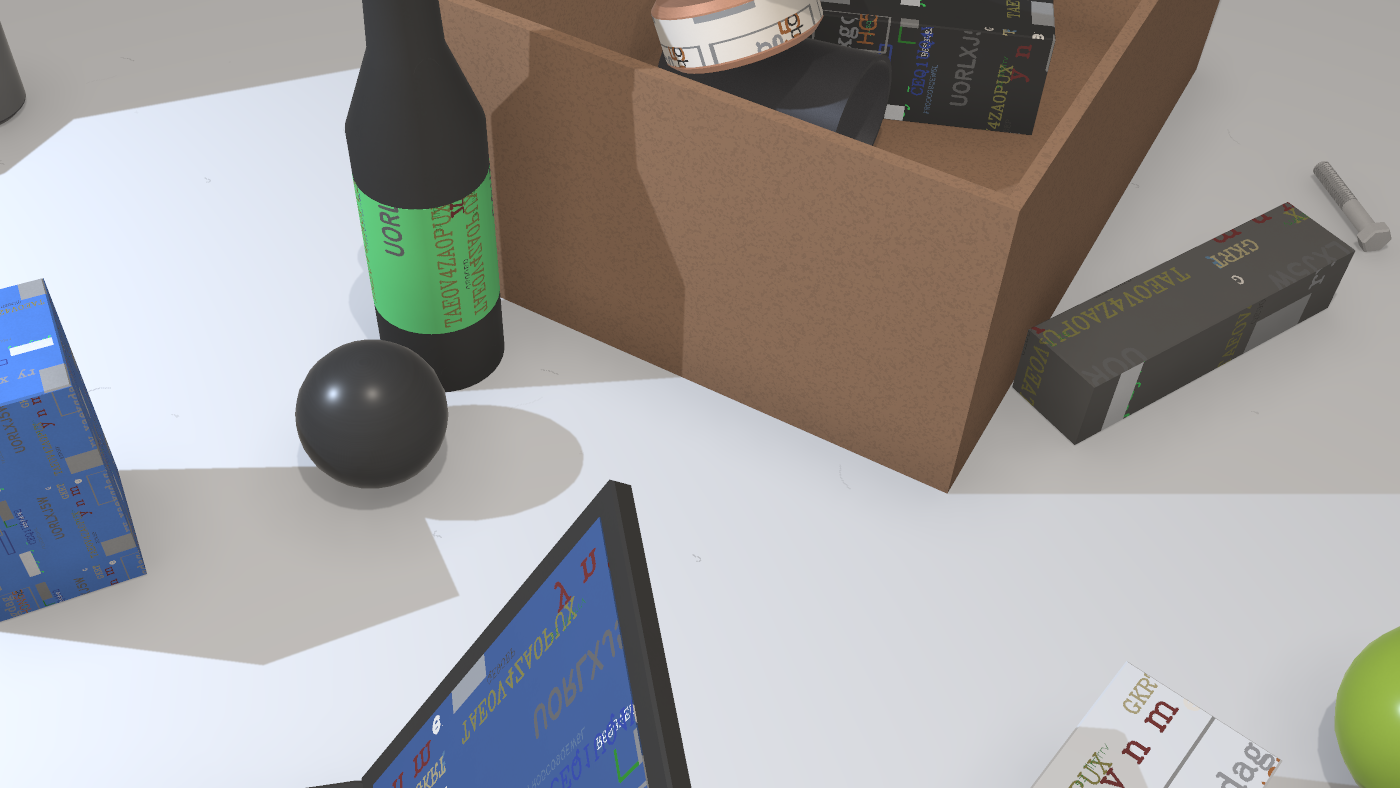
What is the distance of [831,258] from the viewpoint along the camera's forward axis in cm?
62.6

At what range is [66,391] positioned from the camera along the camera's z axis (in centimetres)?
55.0

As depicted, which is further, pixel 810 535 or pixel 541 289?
pixel 541 289

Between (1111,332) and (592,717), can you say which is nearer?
(592,717)

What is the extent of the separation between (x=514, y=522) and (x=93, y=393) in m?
0.219

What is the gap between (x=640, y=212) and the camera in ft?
2.191

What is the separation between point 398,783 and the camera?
0.533 metres

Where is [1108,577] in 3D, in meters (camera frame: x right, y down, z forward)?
(0.181, 0.081, 0.656)

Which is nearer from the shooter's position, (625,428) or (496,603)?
(496,603)

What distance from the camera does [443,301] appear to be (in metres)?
0.673

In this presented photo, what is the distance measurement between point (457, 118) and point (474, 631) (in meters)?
0.215

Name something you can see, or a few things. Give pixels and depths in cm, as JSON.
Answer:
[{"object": "bolt", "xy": [1353, 209], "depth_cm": 82.1}, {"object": "ball", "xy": [371, 414], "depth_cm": 62.7}]

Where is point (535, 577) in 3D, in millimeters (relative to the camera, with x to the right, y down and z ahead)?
(-54, 60, 486)

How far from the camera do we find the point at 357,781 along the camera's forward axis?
0.563 m

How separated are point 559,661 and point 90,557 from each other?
26.4 centimetres

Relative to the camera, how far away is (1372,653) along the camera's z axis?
1.863ft

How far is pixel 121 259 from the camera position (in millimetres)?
771

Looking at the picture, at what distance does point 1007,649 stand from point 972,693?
0.028 meters
